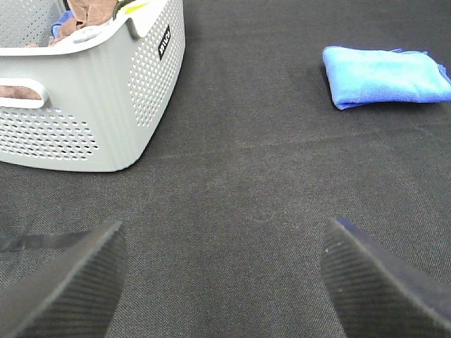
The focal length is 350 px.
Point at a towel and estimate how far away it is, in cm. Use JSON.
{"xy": [383, 75], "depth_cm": 51.0}
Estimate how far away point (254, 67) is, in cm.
59.7
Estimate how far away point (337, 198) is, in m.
0.424
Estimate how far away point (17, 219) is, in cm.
40.6
